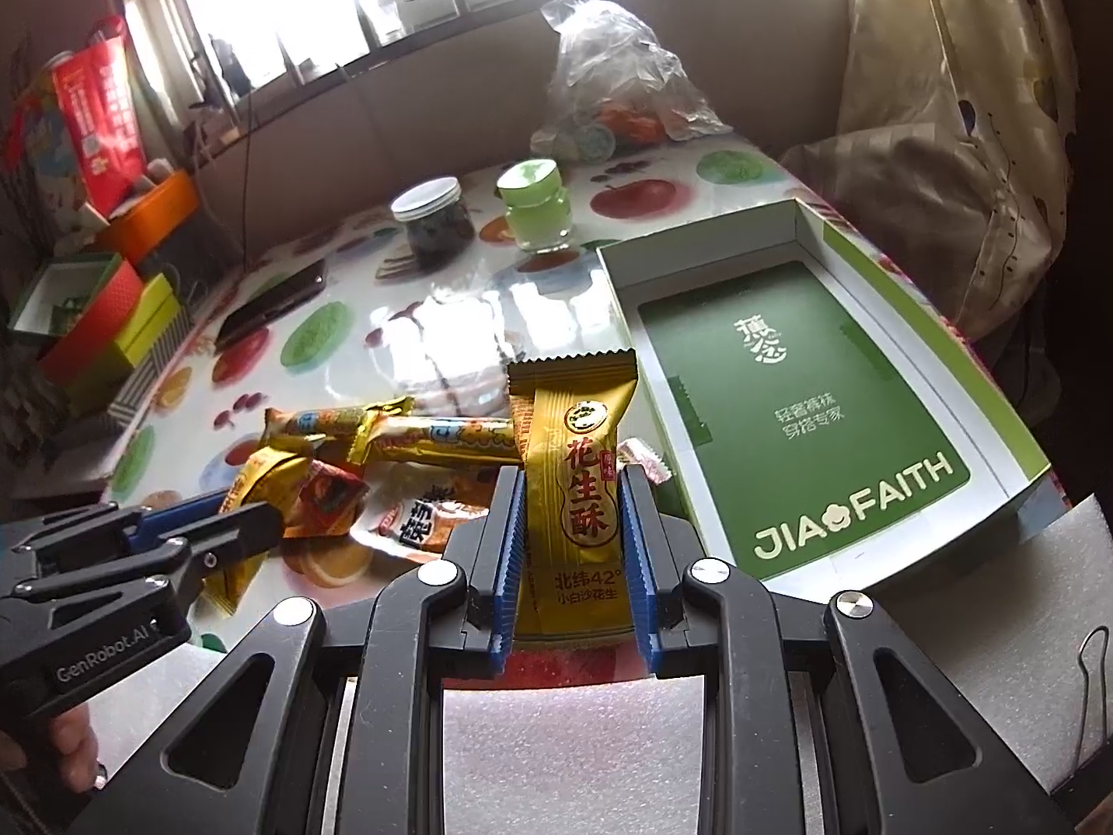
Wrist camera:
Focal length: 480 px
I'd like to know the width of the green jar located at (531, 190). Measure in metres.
Approx. 0.053 m.
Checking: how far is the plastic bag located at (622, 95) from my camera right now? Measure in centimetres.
Approx. 45.9 cm.
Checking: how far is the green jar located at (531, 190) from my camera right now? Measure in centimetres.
Approx. 36.1 cm.
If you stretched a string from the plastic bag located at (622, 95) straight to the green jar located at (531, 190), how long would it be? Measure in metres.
Approx. 0.199 m.
